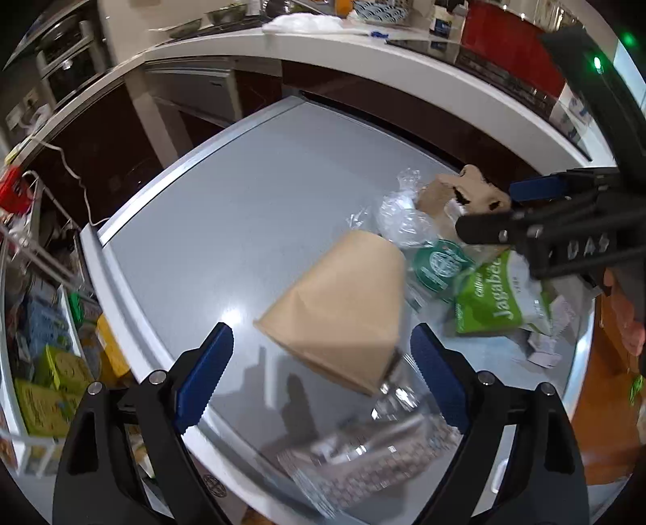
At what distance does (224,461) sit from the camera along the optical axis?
113 millimetres

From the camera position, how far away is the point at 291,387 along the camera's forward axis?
15.6 cm

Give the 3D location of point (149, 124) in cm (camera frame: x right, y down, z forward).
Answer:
(-78.1, -64.0, 80.1)

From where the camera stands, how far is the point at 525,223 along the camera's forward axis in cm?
8.2

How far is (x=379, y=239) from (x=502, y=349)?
0.150 meters

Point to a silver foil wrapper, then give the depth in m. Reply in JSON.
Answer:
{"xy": [363, 456], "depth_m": 0.119}

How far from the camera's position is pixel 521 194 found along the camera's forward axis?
15.3cm

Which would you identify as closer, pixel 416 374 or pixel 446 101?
pixel 416 374

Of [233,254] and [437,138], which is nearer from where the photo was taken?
[233,254]

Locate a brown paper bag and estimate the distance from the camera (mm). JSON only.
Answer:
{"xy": [343, 306], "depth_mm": 136}

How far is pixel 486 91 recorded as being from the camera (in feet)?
0.496

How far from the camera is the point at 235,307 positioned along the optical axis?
183 millimetres

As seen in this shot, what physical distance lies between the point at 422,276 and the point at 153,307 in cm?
22.2

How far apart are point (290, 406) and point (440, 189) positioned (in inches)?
8.28

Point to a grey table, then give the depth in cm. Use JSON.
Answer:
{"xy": [226, 225], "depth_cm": 21.9}

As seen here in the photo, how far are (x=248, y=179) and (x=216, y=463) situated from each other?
0.855 feet

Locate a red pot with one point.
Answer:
(508, 36)

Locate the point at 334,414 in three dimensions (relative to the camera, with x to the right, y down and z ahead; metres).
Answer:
(0.010, 0.103, 0.146)

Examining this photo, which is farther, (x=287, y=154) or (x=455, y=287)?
(x=287, y=154)

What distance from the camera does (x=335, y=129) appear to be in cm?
29.4

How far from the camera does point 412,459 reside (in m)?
0.124
